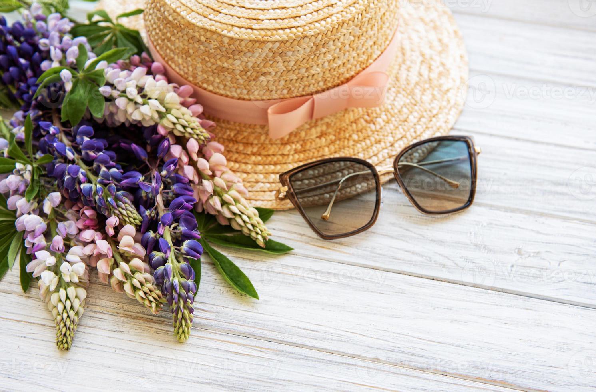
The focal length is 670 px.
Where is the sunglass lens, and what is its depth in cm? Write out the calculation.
Pixel: (337, 196)
Edges: (292, 188), (377, 202)
Span in the image = sqrt((377 - 292)^2 + (202 - 188)^2) = 86 px
True span ≈ 5.9 cm
Distance from the camera = focal length * true span / span in the image = 670 * 5.9 / 86 = 46.0 cm
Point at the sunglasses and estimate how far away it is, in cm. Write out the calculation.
Pixel: (360, 184)
Edges: (278, 197), (476, 166)
Span in the image = sqrt((476 - 278)^2 + (197 - 166)^2) = 200 px
True span ≈ 13.9 cm
Distance from the camera = focal length * true span / span in the image = 670 * 13.9 / 200 = 46.6 cm
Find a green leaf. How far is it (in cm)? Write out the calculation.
Pixel: (248, 243)
Edges: (203, 234), (292, 250)
Span in the image = sqrt((292 - 203)^2 + (250 - 234)^2) = 90 px
True span ≈ 6.0 cm
Distance from the camera = focal length * true span / span in the image = 670 * 6.0 / 90 = 44.7 cm
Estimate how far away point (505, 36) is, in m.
0.555
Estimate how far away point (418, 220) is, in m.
0.466
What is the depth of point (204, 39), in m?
0.423
